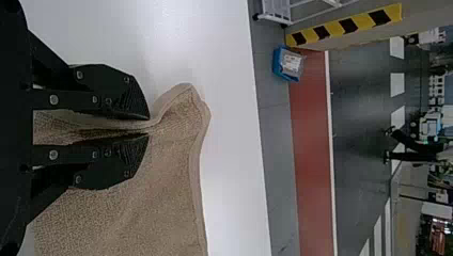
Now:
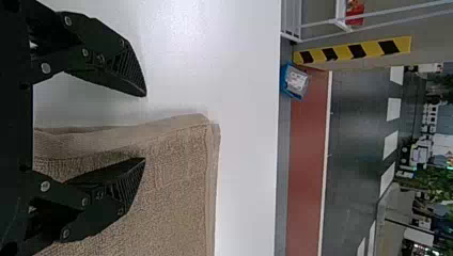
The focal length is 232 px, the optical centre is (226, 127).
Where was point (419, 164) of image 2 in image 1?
[429, 137]
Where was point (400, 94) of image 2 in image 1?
[402, 68]
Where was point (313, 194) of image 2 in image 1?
[322, 176]
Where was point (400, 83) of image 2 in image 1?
[401, 57]
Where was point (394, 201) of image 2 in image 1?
[407, 176]
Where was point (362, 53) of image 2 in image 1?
[354, 27]
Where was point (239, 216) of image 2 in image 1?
[225, 170]
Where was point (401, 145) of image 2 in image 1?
[409, 120]
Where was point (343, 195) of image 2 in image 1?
[353, 175]
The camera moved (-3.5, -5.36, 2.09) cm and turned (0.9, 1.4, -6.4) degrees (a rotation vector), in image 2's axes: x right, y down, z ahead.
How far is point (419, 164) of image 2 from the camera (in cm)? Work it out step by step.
Match in image 1: (429, 137)
Lens distortion: small
With the camera's turn undone = (429, 137) rotated by (-0.9, -1.4, 6.4) degrees = (417, 162)
Disparity in x = 417 - 419 = -2 px, too small to triangulate
Depth ≈ 746.6 cm
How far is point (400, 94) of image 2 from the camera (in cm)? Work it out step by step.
Match in image 1: (402, 68)
Lens distortion: small
With the camera's turn undone = (402, 68) rotated by (-0.9, -1.4, 6.4) degrees = (398, 92)
Disparity in x = 398 - 400 = -2 px, too small to triangulate
Depth ≈ 650.0 cm
